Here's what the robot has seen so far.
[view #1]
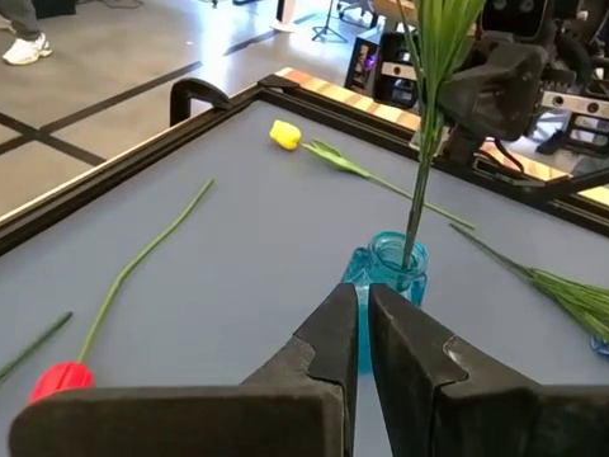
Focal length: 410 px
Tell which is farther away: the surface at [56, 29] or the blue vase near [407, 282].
the surface at [56, 29]
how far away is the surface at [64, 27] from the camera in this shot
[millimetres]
2779 mm
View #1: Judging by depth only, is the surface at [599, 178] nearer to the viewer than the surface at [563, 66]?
no
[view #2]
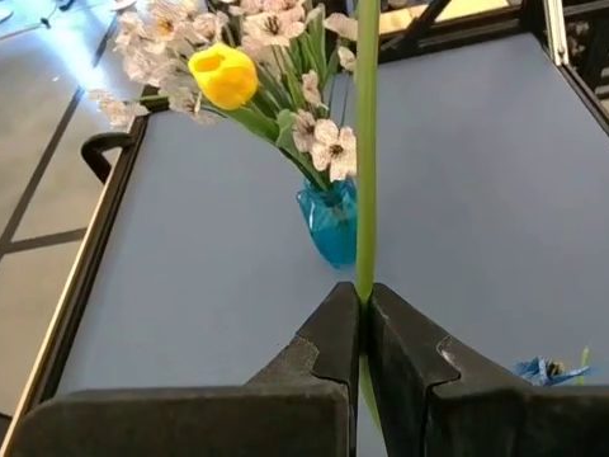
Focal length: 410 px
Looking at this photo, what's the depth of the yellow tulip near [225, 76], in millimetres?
227 mm
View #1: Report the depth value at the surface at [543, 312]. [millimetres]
466 mm
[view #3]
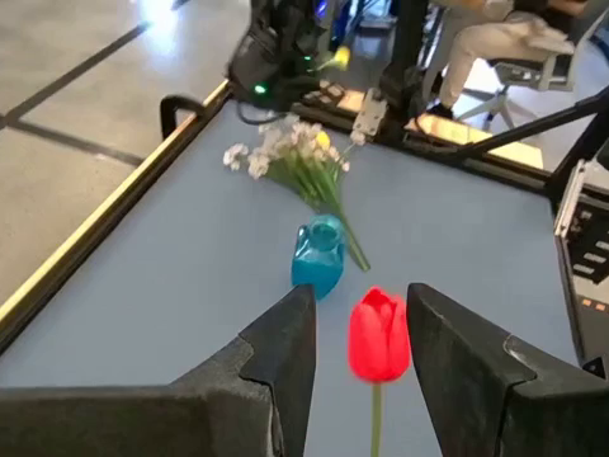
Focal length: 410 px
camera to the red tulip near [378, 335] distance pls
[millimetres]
199 mm
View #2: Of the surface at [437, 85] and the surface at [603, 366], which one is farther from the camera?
the surface at [437, 85]
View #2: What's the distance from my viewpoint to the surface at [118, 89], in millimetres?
2619 mm
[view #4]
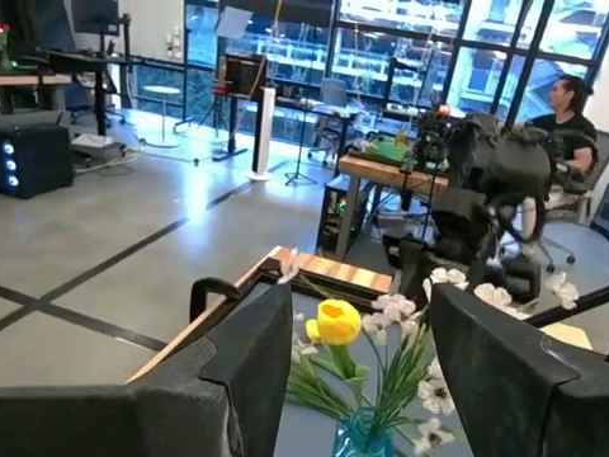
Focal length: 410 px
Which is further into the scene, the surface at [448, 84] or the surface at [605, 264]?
the surface at [448, 84]
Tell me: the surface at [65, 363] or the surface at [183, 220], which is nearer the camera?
the surface at [65, 363]
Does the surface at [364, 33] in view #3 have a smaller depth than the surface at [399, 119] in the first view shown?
no
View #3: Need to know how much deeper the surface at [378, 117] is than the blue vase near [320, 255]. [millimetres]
348 mm
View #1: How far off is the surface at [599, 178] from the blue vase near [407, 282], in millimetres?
484 mm
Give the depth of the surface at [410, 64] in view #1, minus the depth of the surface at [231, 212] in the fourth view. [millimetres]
-2938 mm
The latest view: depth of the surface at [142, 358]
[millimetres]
1743 mm
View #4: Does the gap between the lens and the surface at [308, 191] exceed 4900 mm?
no
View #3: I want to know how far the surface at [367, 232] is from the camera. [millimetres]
701 mm
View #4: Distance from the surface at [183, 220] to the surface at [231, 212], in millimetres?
392 mm
